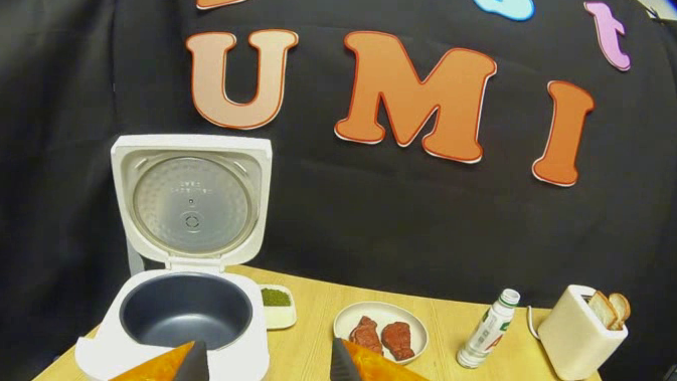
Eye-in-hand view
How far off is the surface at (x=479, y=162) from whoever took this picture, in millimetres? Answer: About 702 mm
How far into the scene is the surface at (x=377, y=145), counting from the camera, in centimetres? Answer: About 74.3 cm
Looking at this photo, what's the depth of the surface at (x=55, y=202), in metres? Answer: About 0.621 m
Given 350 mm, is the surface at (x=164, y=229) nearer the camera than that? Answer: No
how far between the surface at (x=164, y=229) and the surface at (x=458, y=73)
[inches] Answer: About 27.8 in
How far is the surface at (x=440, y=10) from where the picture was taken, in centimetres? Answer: About 62.8 cm
